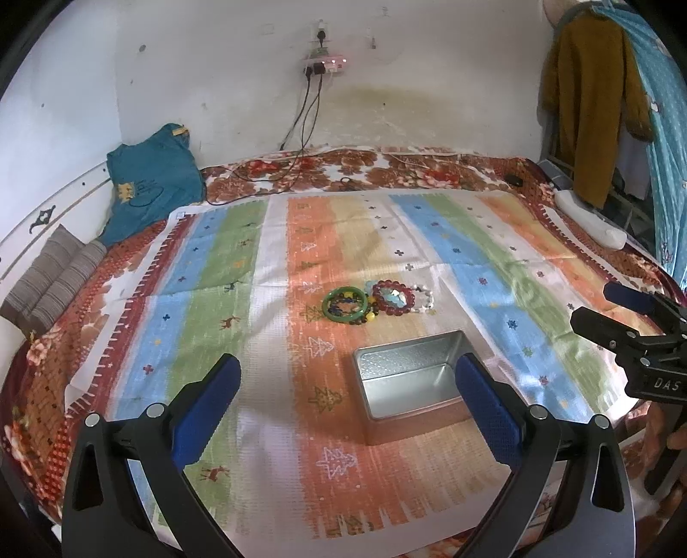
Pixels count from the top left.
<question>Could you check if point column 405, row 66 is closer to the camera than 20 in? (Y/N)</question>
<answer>N</answer>
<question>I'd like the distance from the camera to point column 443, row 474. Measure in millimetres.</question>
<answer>about 213 mm</answer>
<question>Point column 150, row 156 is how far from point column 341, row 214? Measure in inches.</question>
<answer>about 33.8 in</answer>
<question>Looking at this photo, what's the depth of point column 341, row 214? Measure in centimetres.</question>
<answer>about 68.1 cm</answer>
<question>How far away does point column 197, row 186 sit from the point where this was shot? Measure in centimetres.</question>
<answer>about 79.4 cm</answer>
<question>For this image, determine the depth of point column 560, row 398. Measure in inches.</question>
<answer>about 10.6 in</answer>
